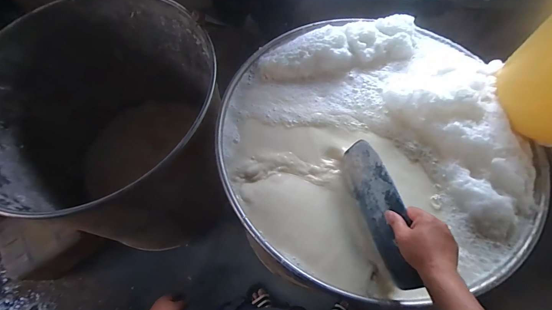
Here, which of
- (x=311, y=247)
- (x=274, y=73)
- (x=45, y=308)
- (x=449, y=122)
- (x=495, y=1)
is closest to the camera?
(x=311, y=247)

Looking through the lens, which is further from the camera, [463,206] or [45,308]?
[45,308]

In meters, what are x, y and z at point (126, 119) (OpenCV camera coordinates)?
(-0.795, -0.186, 1.468)

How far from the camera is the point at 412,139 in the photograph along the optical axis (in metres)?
0.78

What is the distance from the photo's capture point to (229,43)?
1.25 m

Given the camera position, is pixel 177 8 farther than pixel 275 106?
Yes

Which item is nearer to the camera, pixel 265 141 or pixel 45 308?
pixel 265 141

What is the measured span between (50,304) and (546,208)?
65.64 inches

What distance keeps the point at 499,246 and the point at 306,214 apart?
1.393 ft

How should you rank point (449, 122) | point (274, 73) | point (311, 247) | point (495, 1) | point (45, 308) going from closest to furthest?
1. point (311, 247)
2. point (449, 122)
3. point (274, 73)
4. point (45, 308)
5. point (495, 1)

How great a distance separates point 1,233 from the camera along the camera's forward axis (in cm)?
99.6

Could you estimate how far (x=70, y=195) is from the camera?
49.66 inches

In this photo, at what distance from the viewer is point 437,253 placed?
20.20 inches

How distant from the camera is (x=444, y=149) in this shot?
0.77 m

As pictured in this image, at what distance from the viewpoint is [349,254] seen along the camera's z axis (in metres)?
0.70

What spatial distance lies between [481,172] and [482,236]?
0.15 m

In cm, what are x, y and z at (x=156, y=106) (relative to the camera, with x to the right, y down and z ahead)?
(-67.1, -26.9, 156.1)

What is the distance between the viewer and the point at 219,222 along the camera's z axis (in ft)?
4.38

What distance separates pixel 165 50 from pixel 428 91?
1060mm

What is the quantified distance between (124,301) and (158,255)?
0.22 meters

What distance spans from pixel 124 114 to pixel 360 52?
1182 mm

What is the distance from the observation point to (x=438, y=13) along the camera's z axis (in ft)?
5.18

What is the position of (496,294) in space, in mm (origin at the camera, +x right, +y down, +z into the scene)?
(574, 366, 835)
